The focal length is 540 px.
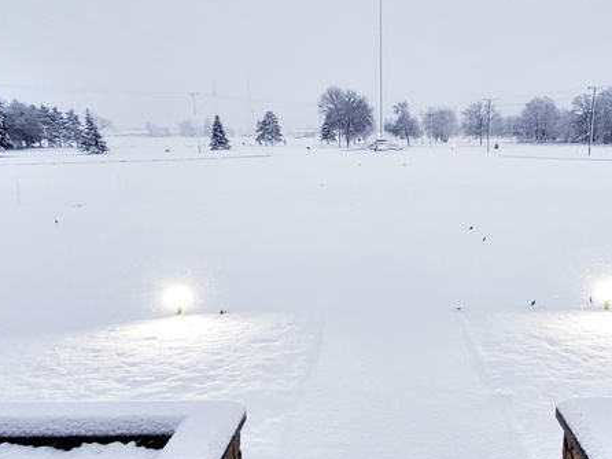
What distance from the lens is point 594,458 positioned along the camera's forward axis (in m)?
2.67

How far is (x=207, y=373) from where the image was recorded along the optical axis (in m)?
6.74

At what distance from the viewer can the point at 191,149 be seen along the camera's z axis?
78.5m

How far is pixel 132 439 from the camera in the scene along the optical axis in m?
3.63

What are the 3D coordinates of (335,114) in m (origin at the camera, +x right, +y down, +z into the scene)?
(5.19, -15.72, 77.21)

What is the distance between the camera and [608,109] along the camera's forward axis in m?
69.1

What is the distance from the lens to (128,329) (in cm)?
870

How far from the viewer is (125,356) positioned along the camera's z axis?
24.6ft

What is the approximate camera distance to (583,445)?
2.81 m

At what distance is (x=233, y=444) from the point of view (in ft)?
11.7
